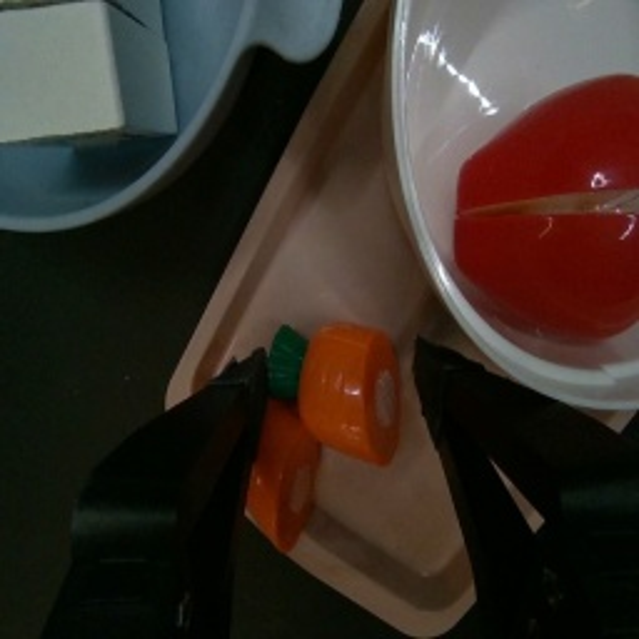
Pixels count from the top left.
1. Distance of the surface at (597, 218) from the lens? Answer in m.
I'd say 0.097 m.
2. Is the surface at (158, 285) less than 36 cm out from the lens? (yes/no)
yes
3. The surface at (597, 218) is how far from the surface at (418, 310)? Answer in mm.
It comes to 65 mm.
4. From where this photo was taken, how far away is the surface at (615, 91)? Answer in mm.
It's about 98 mm away.
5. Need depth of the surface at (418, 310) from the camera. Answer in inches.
I'd say 5.9 in.
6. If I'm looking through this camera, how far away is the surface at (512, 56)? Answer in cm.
Roughly 13.1 cm.
